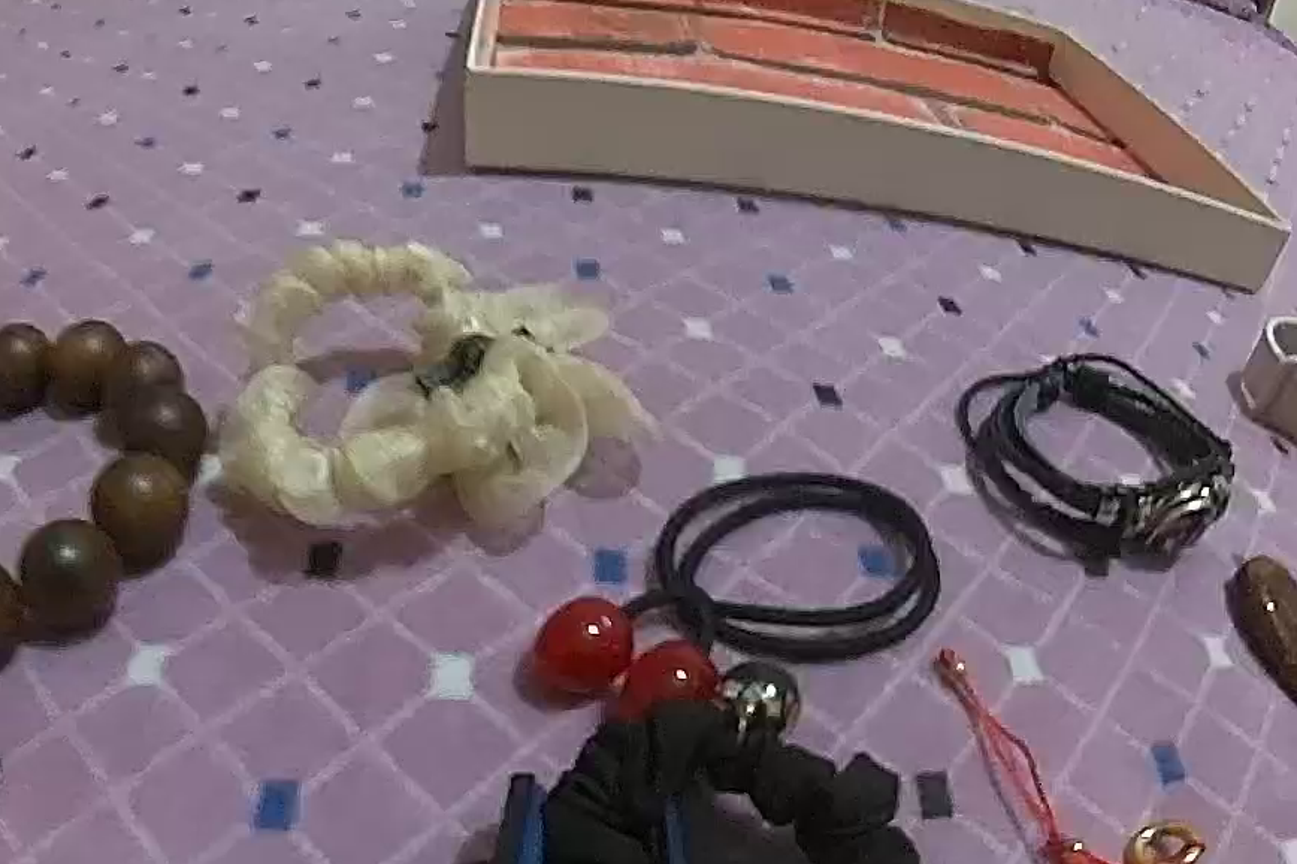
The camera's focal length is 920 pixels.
### Pushing the brown pendant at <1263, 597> in a straight line until it touches the black scrunchie at <632, 766>: which way does the brown pendant travel in the camera's view, left or right?
left

### Suppose the image were accidentally flipped horizontally. Would the brown pendant then show up to the right or left of the cream scrunchie at <499, 408>?
left

